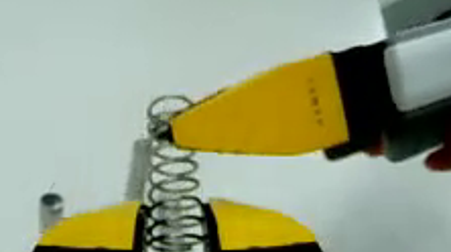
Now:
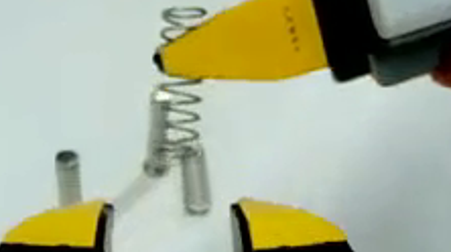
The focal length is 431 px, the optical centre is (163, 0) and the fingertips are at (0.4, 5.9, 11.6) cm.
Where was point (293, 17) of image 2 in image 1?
[316, 88]
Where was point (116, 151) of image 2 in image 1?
[97, 194]
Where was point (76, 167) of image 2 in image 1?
[60, 210]
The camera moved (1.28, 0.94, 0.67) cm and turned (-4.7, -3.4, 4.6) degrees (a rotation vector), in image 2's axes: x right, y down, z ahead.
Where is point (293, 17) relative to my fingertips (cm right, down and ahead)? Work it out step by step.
Match in image 1: (316, 88)
Lens distortion: too large to triangulate
Estimated depth: about 12.1 cm
Right of the camera: about 3.8 cm
Down from the camera: about 0.5 cm
Offset = (right, down, depth) - fingertips = (3.8, 0.5, 12.1) - (0.4, 5.9, 11.6) = (3.4, -5.4, 0.5) cm
Would the fingertips close on that exact spot? no
